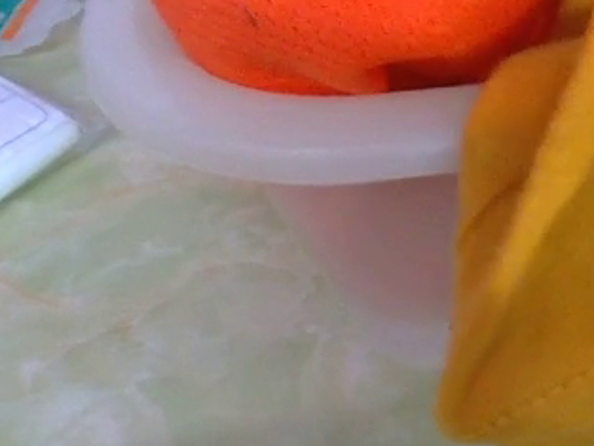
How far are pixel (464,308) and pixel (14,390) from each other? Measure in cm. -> 15.7 centimeters
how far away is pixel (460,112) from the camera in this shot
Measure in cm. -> 8.5 centimeters
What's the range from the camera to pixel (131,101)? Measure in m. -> 0.097 meters
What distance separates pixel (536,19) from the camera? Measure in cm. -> 8.2 centimeters
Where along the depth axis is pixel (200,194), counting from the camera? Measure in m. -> 0.248 meters
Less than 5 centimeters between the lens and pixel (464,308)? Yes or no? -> no
